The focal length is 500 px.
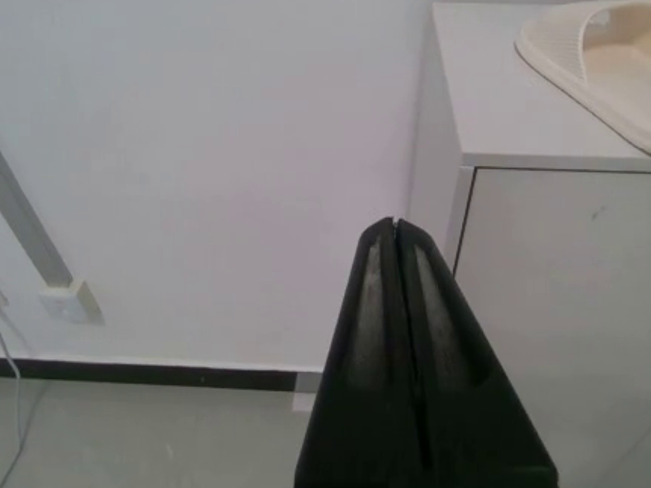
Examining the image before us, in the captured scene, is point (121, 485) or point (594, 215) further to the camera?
point (121, 485)

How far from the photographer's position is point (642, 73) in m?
0.265

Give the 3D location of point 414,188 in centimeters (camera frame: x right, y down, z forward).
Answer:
(9.0, -5.6, 49.5)

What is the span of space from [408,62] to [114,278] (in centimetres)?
46.5

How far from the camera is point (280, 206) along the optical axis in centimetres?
56.3

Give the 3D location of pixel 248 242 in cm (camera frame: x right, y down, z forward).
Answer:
(-9.3, -0.1, 60.1)

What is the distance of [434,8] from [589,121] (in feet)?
0.648

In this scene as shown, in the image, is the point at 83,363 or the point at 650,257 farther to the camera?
the point at 83,363

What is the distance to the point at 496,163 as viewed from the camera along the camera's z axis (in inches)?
9.29

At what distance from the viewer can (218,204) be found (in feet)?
1.867

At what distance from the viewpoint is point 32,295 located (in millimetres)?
695

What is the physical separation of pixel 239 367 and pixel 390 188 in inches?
16.05

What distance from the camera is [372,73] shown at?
0.458 meters

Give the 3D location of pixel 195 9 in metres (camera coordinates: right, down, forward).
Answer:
(-0.113, -0.204, 0.438)

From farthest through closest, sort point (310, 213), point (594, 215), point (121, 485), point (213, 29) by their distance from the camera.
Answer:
point (121, 485)
point (310, 213)
point (213, 29)
point (594, 215)

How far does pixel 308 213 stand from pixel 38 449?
57.7 centimetres

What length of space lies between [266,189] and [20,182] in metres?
0.279

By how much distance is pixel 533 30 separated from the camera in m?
0.312

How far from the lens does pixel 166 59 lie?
0.466 meters

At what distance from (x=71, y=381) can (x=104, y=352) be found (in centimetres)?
11.0

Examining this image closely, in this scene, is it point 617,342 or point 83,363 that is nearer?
point 617,342

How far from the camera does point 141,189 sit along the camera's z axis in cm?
56.3

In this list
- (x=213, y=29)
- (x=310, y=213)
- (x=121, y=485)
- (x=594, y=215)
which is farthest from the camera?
(x=121, y=485)
